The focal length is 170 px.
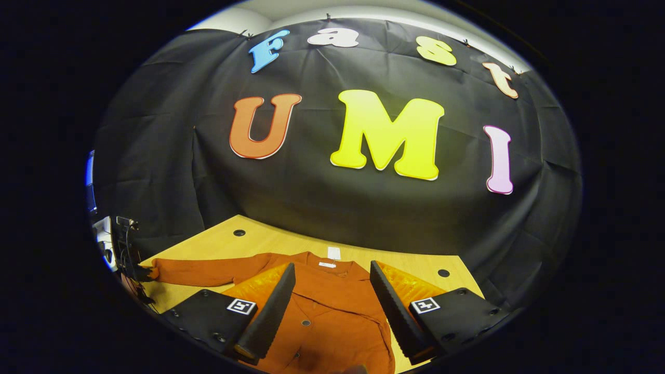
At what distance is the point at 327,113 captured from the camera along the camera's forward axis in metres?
0.504

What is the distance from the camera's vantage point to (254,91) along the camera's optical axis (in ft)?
1.704

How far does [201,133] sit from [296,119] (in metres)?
0.507

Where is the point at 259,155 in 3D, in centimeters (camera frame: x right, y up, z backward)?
(-28.0, 15.7, -56.7)

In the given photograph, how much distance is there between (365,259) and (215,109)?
38.68 inches

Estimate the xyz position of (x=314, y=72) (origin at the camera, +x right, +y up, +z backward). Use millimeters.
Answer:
(-77, 527, -481)

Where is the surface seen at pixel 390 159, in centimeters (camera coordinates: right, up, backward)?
(17.7, 11.4, -48.8)

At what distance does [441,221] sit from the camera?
1.665 ft

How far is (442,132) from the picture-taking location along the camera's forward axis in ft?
1.409

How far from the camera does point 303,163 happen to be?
551 mm

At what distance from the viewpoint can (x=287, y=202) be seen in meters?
0.610

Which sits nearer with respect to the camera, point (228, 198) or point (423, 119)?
point (423, 119)

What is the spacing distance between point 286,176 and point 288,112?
0.271m

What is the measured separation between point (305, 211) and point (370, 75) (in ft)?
2.059

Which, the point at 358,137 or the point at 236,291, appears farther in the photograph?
the point at 358,137

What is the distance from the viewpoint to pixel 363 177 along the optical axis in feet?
1.708

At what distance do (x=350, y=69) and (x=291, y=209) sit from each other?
658 mm

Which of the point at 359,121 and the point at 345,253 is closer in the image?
the point at 359,121

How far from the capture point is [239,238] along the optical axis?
55.0 cm

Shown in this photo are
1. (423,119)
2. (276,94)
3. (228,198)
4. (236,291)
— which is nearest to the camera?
(236,291)

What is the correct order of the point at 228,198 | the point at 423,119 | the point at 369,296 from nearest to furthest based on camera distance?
the point at 369,296
the point at 423,119
the point at 228,198

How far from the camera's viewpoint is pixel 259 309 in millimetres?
65

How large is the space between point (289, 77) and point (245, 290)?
738 millimetres
